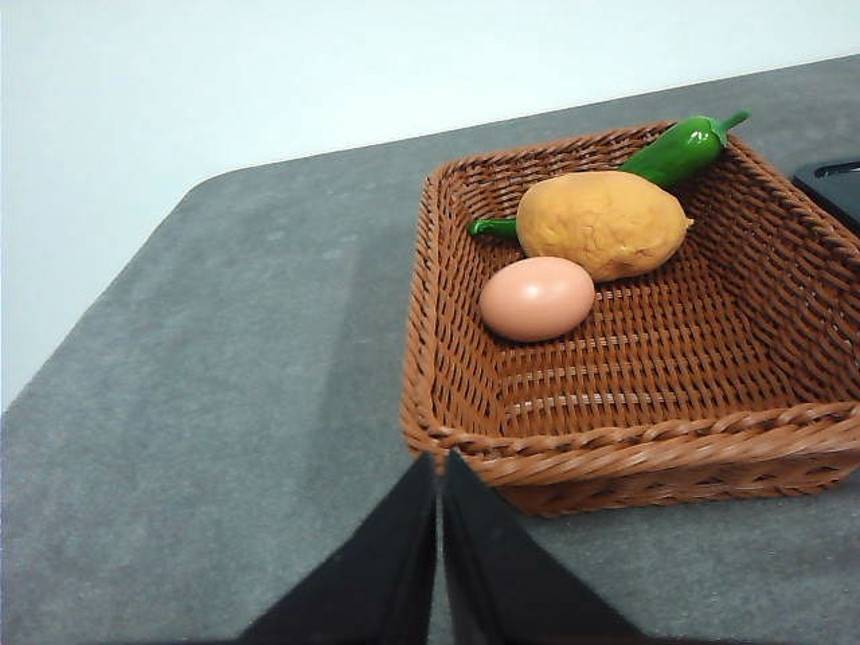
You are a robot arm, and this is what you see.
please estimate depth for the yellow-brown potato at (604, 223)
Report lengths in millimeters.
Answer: 321mm
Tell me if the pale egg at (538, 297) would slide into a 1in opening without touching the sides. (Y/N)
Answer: N
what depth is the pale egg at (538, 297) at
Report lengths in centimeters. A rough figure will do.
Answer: 30cm
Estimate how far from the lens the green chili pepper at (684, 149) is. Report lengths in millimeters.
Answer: 361mm
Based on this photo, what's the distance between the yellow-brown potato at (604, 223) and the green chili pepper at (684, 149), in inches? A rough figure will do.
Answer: 3in
